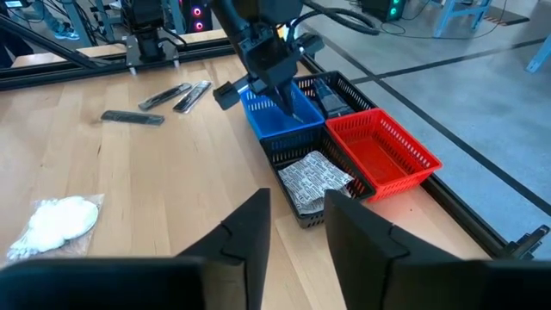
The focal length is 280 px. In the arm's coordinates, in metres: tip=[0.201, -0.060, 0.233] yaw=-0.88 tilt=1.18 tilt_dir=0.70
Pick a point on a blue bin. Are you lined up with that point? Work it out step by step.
Blue bin: at (270, 121)
Going straight down, the gripper lands: below the picture
Gap right in the picture ≈ -0.020 m
Gap up in the picture ≈ 0.377 m
Picture right, in the arm's axes = (cos(yaw), sin(yaw)) = (cos(-0.88), sin(-0.88)) = (0.637, -0.771)
Picture up, in the arm's axes = (-sin(yaw), cos(yaw)) = (0.771, 0.637)
Move = gap right * picture right + gap up * picture up = -0.020 * (0.637, -0.771) + 0.377 * (0.771, 0.637) = (0.278, 0.256) m
Target = tip + move = (0.201, -0.060) + (0.278, 0.256) = (0.479, 0.196) m
Length of the move = sqrt(0.278^2 + 0.256^2) = 0.378 m
Lined up (within 0.02 m)? 0.378 >= 0.02, so no
